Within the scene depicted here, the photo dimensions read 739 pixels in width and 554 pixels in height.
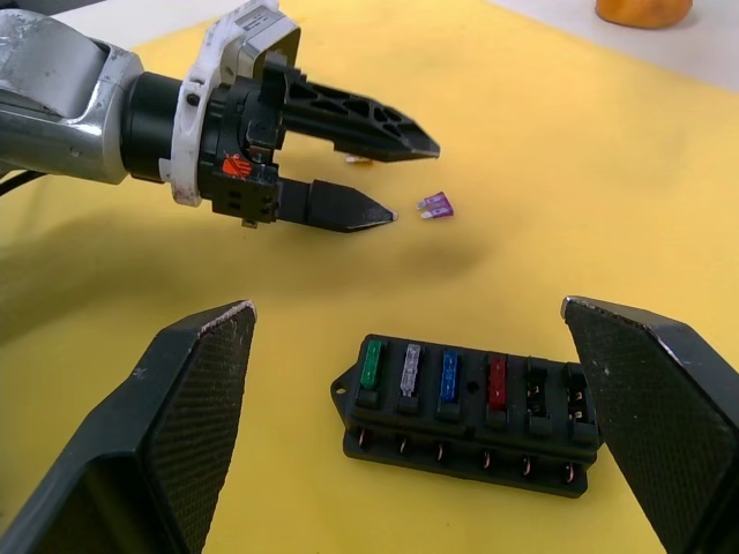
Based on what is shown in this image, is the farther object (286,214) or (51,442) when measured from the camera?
(286,214)

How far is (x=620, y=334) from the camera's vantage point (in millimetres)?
83

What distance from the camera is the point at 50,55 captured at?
7.23 inches

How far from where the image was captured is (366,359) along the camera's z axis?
0.598 ft

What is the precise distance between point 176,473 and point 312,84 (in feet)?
0.618

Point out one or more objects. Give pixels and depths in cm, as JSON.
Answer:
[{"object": "black fuse box", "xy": [467, 409], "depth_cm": 17.3}, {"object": "loose purple fuse", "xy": [435, 206], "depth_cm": 27.4}]

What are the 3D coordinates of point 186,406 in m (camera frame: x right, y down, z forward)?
(-0.028, 0.019, 0.067)

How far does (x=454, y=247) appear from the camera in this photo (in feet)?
0.828

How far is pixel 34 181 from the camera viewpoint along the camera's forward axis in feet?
0.993

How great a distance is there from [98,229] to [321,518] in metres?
0.211

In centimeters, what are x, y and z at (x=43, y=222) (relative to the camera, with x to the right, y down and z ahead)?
(-20.1, -3.2, 27.5)

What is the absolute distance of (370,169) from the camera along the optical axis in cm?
29.8

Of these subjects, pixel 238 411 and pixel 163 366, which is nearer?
pixel 163 366

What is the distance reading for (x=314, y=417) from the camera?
0.631 ft

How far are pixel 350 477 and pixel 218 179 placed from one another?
0.454ft

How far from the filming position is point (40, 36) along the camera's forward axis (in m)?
0.183

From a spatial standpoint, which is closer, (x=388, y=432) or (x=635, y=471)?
(x=635, y=471)

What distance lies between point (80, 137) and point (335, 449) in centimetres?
16.9
